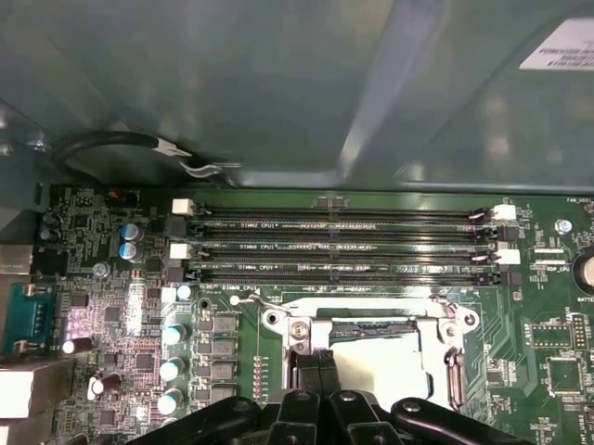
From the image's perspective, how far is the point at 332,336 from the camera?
0.546ft

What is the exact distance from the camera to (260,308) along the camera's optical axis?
17.4cm

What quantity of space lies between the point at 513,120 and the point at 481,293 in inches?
3.75

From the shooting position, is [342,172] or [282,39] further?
[342,172]

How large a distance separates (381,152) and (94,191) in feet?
0.456

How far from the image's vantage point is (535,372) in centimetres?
17.3

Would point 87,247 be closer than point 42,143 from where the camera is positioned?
No

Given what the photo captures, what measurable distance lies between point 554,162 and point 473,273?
0.196ft

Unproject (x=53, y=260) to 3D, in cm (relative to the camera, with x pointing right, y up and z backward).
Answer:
(-10.9, -1.5, -16.5)

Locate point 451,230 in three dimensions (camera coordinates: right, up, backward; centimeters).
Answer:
(7.7, -0.2, -18.1)

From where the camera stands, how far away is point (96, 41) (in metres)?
0.084

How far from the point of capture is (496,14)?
71 millimetres

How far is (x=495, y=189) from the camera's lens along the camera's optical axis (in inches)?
7.18

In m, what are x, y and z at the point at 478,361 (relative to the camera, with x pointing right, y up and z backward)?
(0.087, -0.064, -0.173)

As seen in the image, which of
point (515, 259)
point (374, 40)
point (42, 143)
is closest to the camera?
point (374, 40)

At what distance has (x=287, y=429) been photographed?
3.53 inches

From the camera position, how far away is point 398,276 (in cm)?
17.7

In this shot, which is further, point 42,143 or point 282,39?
point 42,143

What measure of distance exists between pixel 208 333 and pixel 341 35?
0.451 ft

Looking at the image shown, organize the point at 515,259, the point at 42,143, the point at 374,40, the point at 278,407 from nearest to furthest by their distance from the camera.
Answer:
the point at 374,40 → the point at 278,407 → the point at 42,143 → the point at 515,259

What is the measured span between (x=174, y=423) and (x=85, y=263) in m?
0.110

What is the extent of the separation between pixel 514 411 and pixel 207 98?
0.188 meters

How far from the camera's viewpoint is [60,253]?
0.170 metres
